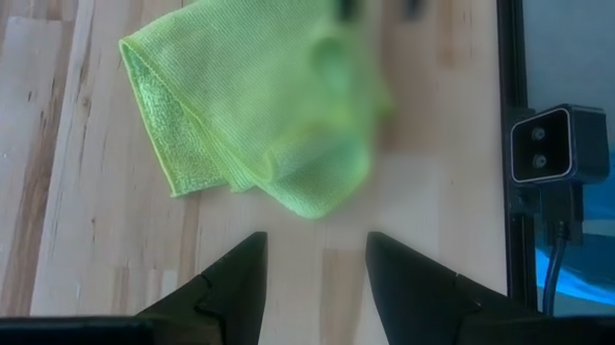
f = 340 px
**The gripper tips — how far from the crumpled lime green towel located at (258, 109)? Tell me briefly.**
I'd put it at 14.3 centimetres.

